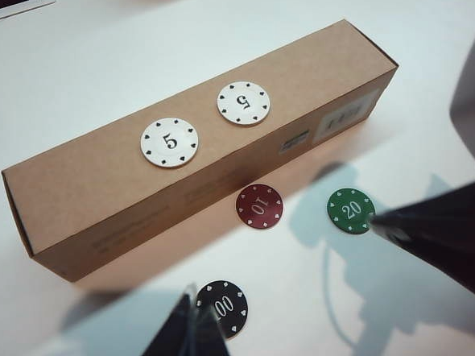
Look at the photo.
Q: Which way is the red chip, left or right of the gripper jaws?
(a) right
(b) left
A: a
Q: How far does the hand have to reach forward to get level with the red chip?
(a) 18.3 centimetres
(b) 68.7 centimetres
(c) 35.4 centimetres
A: a
